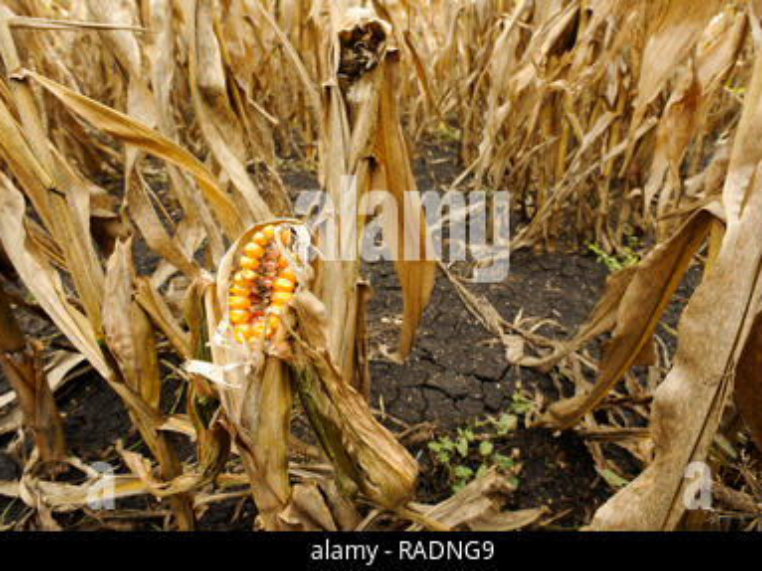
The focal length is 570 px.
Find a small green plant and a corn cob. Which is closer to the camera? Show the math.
Small green plant: pixel (480, 446), depth ≈ 66.4 cm
Corn cob: pixel (261, 285), depth ≈ 42.9 cm
Compare the depths: 42.9 < 66.4
Closer to the camera: corn cob
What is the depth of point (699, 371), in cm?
38.7
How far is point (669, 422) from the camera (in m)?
0.399
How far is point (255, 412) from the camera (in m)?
0.408
